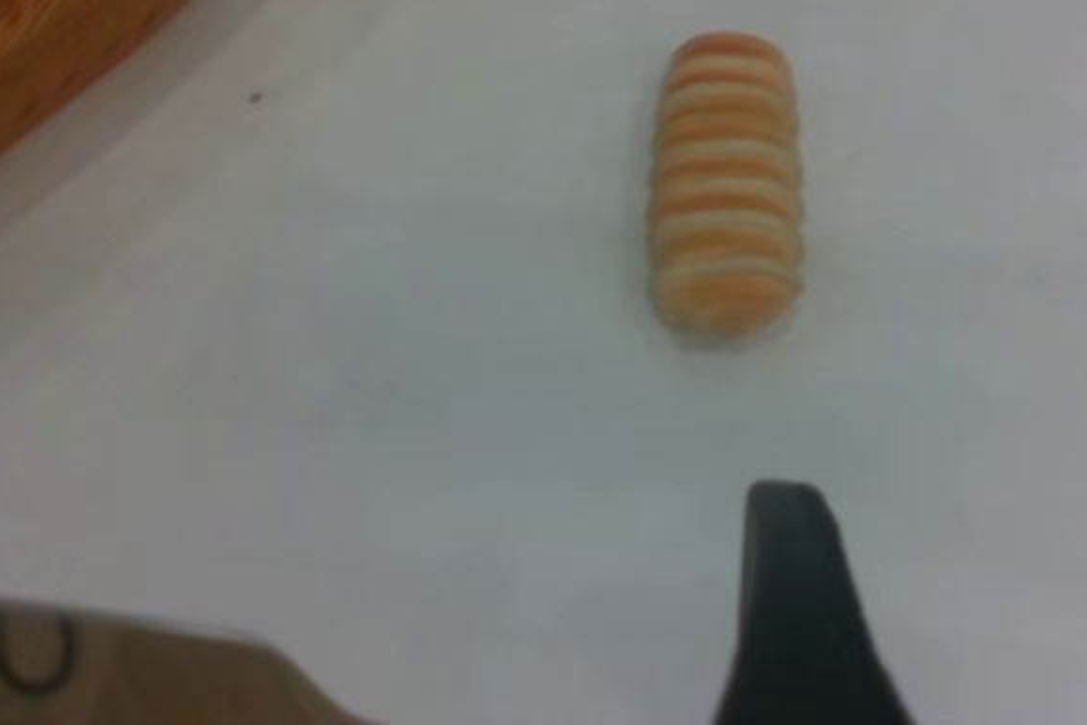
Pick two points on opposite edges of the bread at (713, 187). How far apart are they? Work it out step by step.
True span ~ 6.0 cm
Opposite edges: (652, 187), (800, 187)
Span in pixels = 800 - 652 = 148 px
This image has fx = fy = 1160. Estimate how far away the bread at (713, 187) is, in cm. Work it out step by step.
Depth = focal length * true span / span in pixels = 1160 * 6.0 / 148 = 47.0 cm
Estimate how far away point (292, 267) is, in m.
0.500
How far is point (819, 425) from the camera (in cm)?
45.3
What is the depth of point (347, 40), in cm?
56.7
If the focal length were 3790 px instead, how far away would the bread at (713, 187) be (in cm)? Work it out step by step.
Depth = focal length * true span / span in pixels = 3790 * 6.0 / 148 = 153.6 cm
